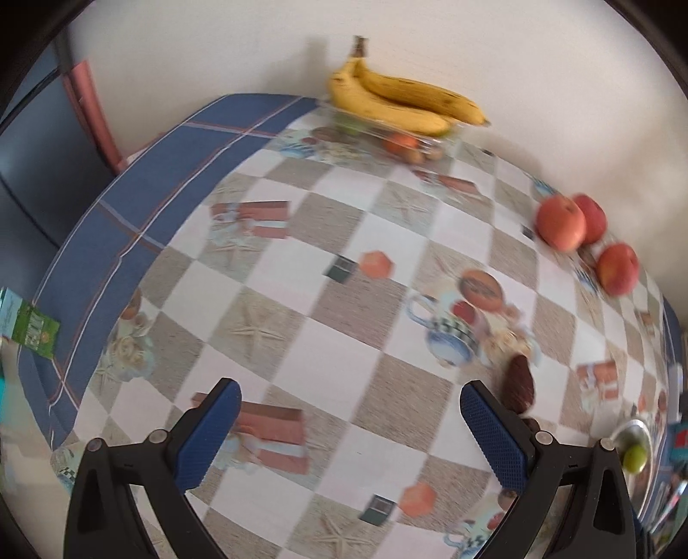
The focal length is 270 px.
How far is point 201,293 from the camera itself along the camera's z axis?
21.5cm

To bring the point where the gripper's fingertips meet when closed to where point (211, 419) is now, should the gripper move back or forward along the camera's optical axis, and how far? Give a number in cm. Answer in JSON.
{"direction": "back", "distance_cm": 5.4}

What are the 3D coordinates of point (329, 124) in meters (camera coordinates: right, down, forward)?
(-0.029, -0.270, 0.334)

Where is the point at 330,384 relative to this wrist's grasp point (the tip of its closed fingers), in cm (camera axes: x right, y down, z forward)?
(-1.3, 2.6, 6.1)

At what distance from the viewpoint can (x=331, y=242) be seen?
24.0cm

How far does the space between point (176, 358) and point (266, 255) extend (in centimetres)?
12.5

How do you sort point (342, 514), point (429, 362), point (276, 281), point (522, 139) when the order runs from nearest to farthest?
point (342, 514) < point (429, 362) < point (276, 281) < point (522, 139)

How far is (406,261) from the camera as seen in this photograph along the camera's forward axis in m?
0.236

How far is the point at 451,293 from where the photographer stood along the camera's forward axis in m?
0.226

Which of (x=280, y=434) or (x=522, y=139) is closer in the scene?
(x=280, y=434)

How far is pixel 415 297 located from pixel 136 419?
10.82 inches

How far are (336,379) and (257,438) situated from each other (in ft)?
0.250

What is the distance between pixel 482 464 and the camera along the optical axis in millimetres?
167

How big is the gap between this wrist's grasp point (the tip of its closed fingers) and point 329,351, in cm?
7.3

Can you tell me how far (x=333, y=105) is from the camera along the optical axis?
271 mm

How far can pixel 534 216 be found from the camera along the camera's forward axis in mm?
288

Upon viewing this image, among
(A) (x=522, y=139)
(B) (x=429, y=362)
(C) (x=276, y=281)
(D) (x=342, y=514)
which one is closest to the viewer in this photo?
(D) (x=342, y=514)

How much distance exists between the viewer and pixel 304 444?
0.171 meters

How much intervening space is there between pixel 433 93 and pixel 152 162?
0.434 metres

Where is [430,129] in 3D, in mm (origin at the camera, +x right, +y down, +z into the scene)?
(98, -207, 255)

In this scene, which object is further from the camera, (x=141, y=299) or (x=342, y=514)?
(x=141, y=299)

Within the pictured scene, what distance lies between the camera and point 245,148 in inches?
12.05

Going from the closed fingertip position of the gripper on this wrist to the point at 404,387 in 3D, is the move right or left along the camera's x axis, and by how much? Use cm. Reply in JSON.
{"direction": "right", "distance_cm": 4.4}

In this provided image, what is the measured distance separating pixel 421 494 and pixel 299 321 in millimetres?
170

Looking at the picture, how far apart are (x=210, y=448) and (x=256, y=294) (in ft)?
0.521

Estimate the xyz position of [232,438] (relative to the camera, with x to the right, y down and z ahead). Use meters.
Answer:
(-0.088, 0.103, 0.167)
